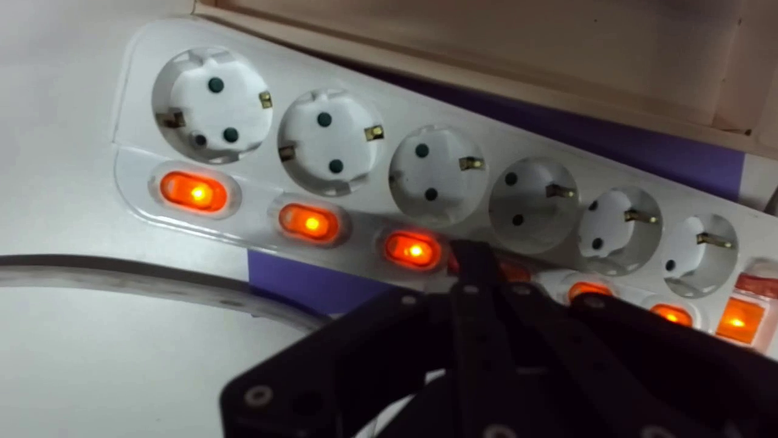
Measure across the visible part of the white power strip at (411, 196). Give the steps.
Actual span: about 26.1 cm
Edges: (117, 101), (727, 299)
Apparent span = sqrt((727 - 117)^2 + (299 - 101)^2) = 641 px
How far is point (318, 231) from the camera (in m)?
0.164
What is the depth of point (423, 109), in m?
0.165
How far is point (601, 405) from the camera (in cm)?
7.7
